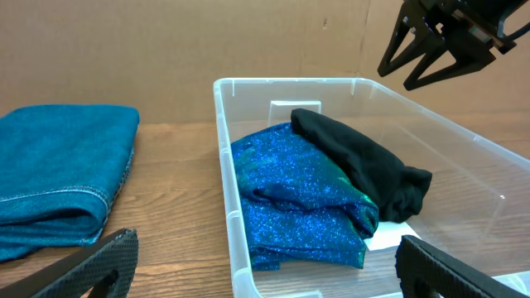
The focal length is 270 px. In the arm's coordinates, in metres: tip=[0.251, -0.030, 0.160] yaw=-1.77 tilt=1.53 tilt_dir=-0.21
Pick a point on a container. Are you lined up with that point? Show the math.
Container: at (472, 222)
Going straight down, the gripper lands: below the image
Offset right in the image ~ 0.248 m
Offset up in the image ~ 0.162 m
Image right, in the arm's axes = (cos(yaw), sin(yaw)) = (cos(-1.77), sin(-1.77)) = (-0.198, -0.980)
Image up, in the arm's axes = (-sin(yaw), cos(yaw)) = (0.980, -0.198)
Move = offset right * image right + offset up * image up = 0.248 * (-0.198, -0.980) + 0.162 * (0.980, -0.198) = (0.110, -0.275) m
Goal = tip + move = (0.251, -0.030) + (0.110, -0.275) = (0.361, -0.305) m
Distance to move = sqrt(0.110**2 + (-0.275)**2) = 0.296 m
Lined up (within 0.02 m)? 0.296 >= 0.02, so no
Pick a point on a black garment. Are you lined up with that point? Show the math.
Black garment: at (394, 183)
Going straight down, the gripper lands: below the image
Offset right in the image ~ 0.152 m
Offset up in the image ~ 0.181 m
Image right, in the arm's axes = (cos(yaw), sin(yaw)) = (cos(-1.77), sin(-1.77)) = (-0.198, -0.980)
Image up, in the arm's axes = (-sin(yaw), cos(yaw)) = (0.980, -0.198)
Move = offset right * image right + offset up * image up = 0.152 * (-0.198, -0.980) + 0.181 * (0.980, -0.198) = (0.147, -0.185) m
Goal = tip + move = (0.251, -0.030) + (0.147, -0.185) = (0.398, -0.215) m
Distance to move = sqrt(0.147**2 + (-0.185)**2) = 0.236 m
Lined up (within 0.02 m)? 0.236 >= 0.02, so no
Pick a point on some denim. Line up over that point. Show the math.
Denim: at (67, 143)
Going straight down, the gripper lands: below the image
Offset right in the image ~ -0.277 m
Offset up in the image ~ 0.272 m
Image right, in the arm's axes = (cos(yaw), sin(yaw)) = (cos(-1.77), sin(-1.77)) = (-0.198, -0.980)
Image up, in the arm's axes = (-sin(yaw), cos(yaw)) = (0.980, -0.198)
Move = offset right * image right + offset up * image up = -0.277 * (-0.198, -0.980) + 0.272 * (0.980, -0.198) = (0.321, 0.218) m
Goal = tip + move = (0.251, -0.030) + (0.321, 0.218) = (0.572, 0.188) m
Distance to move = sqrt(0.321**2 + 0.218**2) = 0.388 m
Already lined up (within 0.02 m)? 0.388 >= 0.02, so no
